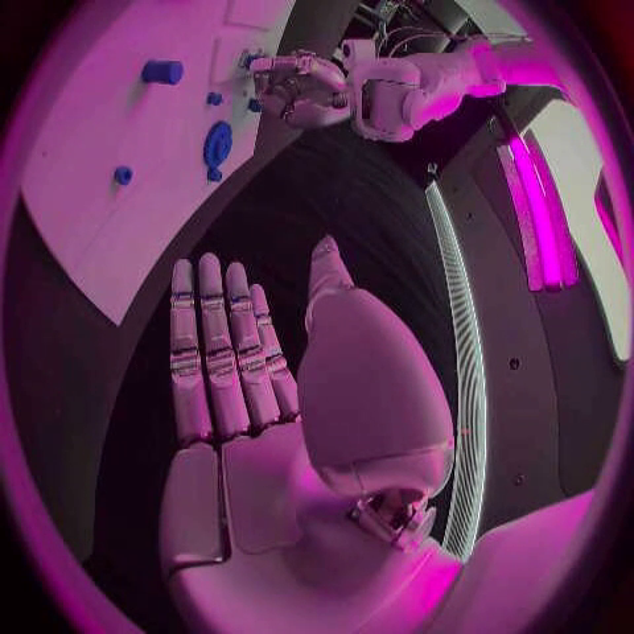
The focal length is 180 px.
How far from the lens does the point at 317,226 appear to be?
0.984m

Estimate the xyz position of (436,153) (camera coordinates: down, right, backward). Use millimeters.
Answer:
(-2033, 1919, -1936)

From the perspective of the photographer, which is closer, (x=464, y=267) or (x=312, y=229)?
(x=312, y=229)

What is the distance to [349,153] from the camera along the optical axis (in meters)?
1.477

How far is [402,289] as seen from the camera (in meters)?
1.175

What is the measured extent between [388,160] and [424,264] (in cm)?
144.1

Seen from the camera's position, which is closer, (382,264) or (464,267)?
(382,264)

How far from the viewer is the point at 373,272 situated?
108.0 centimetres

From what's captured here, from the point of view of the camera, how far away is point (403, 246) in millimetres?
1370

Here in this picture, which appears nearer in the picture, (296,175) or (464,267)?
(296,175)

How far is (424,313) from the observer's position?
1.239m

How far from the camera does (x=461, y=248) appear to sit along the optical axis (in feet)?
5.247

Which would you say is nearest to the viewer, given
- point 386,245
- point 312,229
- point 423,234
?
point 312,229

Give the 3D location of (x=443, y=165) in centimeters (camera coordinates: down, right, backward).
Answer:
(-193.5, 207.8, -200.9)

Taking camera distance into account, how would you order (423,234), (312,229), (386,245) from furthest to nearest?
(423,234) → (386,245) → (312,229)

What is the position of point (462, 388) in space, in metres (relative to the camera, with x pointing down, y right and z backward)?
(0.505, 1.288, -1.164)

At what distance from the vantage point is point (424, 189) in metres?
2.380

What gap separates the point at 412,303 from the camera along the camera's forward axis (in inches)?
47.24

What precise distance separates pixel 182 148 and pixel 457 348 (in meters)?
1.974

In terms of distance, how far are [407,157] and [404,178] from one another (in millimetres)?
521

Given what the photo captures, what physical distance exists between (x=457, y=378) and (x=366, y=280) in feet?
3.849

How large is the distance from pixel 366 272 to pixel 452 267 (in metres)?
1.415

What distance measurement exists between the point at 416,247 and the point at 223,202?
1683 mm
